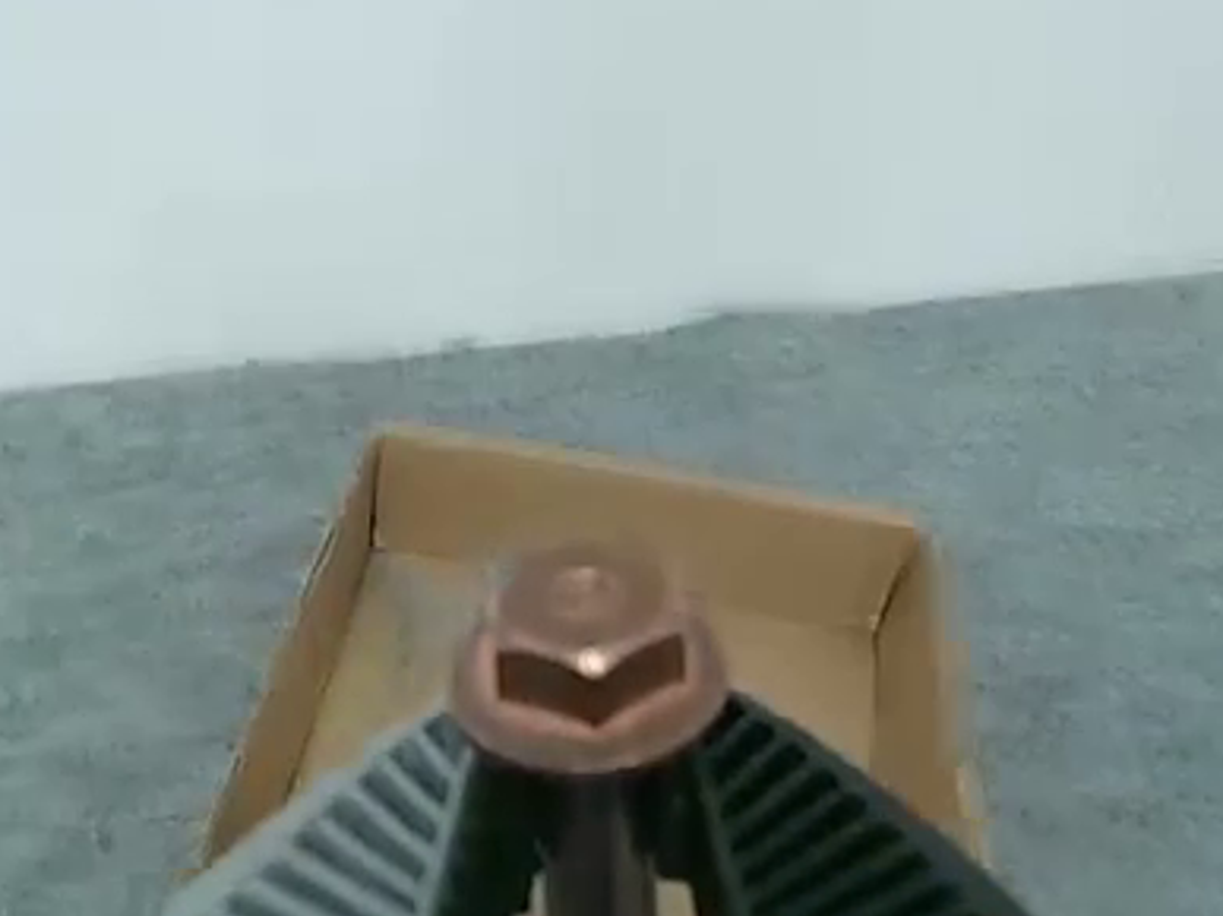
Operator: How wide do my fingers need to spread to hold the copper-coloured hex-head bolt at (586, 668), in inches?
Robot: 0.8 inches
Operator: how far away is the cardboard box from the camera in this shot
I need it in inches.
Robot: 18.5 inches
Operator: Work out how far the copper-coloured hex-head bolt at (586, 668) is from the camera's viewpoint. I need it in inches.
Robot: 4.2 inches
